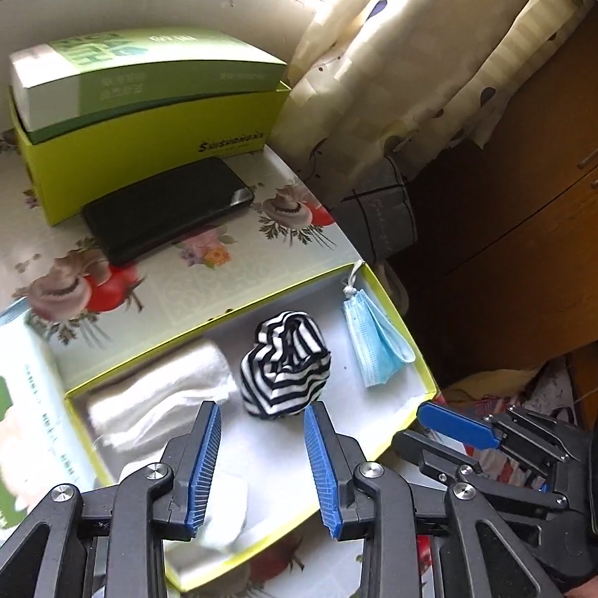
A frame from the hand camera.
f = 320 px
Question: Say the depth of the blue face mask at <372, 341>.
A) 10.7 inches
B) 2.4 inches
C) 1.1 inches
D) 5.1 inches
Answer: A) 10.7 inches

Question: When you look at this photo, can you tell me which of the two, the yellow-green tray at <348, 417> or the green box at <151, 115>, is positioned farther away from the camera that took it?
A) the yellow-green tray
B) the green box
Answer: A) the yellow-green tray

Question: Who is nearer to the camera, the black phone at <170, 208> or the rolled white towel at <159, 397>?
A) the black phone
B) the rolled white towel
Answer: B) the rolled white towel

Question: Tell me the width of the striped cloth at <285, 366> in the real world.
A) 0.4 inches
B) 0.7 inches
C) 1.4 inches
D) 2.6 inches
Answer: D) 2.6 inches

